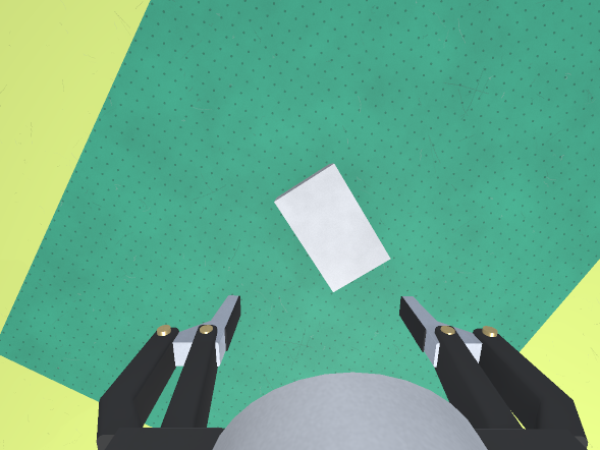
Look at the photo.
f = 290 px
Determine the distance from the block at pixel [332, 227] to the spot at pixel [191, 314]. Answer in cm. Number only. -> 15.9
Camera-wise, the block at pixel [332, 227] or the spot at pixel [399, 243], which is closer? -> block at pixel [332, 227]
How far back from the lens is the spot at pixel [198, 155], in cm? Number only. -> 24.4
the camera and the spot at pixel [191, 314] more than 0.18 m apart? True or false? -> true
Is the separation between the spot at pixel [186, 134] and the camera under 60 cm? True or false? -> true
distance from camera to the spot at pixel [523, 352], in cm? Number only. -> 28.7
